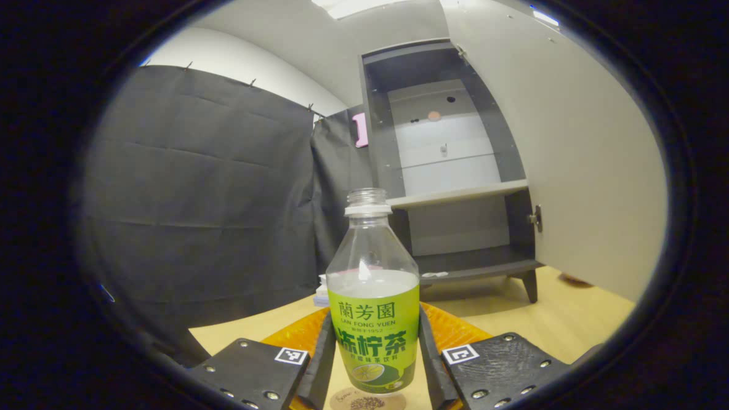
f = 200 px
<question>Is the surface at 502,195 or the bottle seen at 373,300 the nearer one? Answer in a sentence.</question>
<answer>Between the surface at 502,195 and the bottle seen at 373,300, the lens is nearest to the bottle seen at 373,300.</answer>
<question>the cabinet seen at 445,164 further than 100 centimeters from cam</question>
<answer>No.</answer>
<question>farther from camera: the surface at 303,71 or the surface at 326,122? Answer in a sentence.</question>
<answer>Of the two, the surface at 303,71 and the surface at 326,122, the farther is the surface at 303,71.</answer>
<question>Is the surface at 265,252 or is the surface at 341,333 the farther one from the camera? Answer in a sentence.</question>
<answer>Out of the surface at 265,252 and the surface at 341,333, the one further from the camera is the surface at 265,252.</answer>
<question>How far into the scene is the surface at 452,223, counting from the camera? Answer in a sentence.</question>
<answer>The estimated depth of the surface at 452,223 from the camera is 63.8 centimeters.</answer>
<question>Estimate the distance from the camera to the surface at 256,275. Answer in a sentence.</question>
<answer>From the viewpoint of this photo, the surface at 256,275 is 84.3 centimeters away.</answer>
